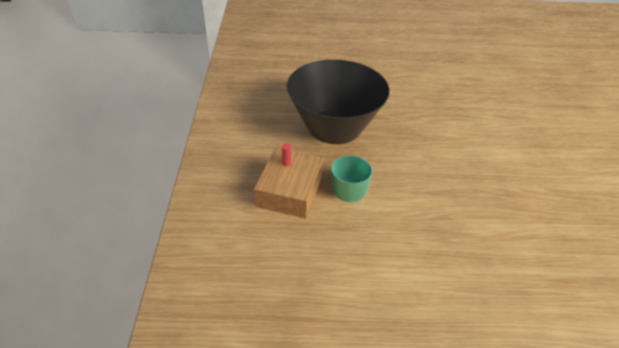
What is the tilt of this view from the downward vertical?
About 46°
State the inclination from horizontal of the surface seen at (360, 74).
About 67°
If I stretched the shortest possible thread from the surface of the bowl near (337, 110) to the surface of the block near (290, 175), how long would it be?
About 2.0 inches
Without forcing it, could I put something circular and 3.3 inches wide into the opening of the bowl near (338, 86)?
Yes
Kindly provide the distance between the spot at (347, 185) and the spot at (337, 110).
About 8.3 inches
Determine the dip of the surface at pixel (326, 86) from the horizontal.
About 66°
